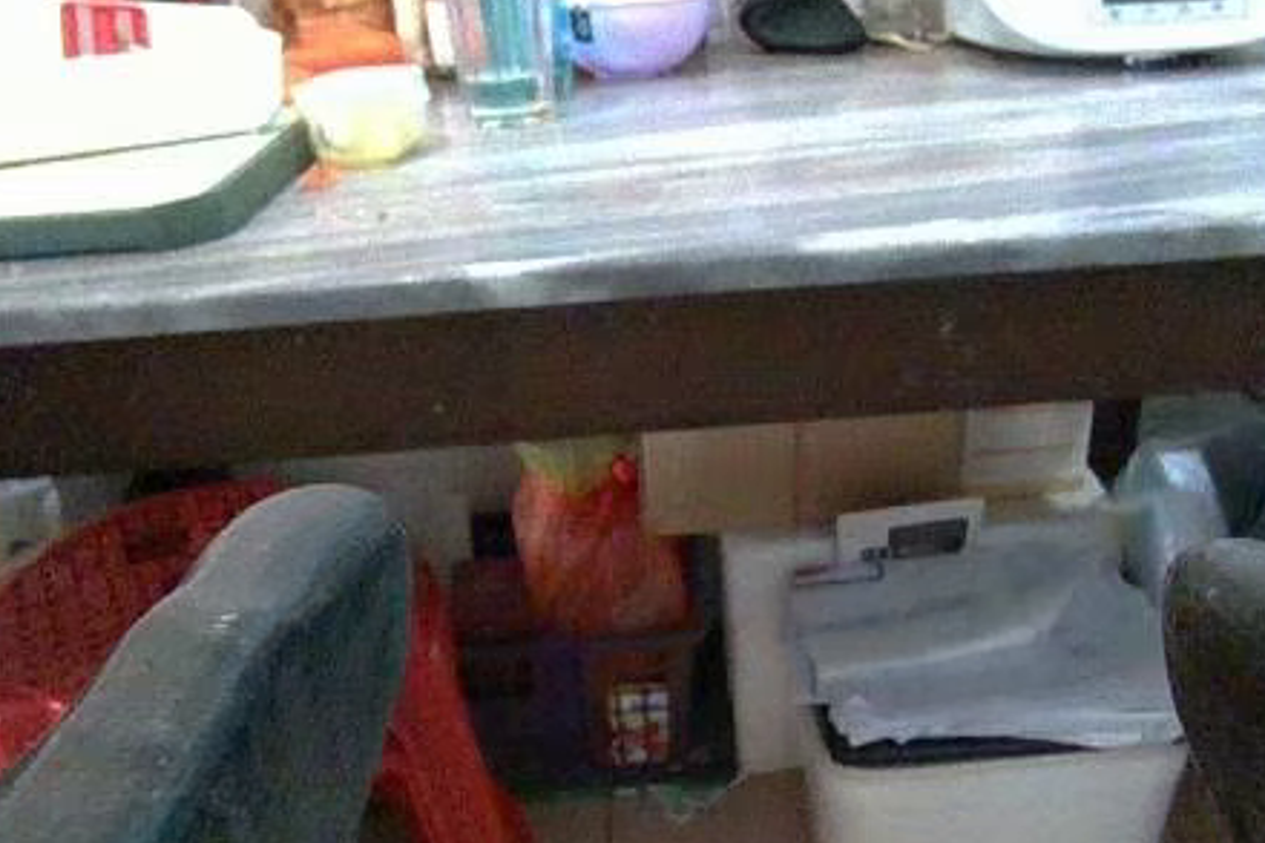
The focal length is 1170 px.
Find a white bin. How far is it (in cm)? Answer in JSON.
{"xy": [1027, 835], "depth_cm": 94.9}
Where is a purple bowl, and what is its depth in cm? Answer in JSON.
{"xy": [631, 30], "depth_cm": 86.4}
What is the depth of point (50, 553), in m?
0.790
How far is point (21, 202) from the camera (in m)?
0.537
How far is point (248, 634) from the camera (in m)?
0.072
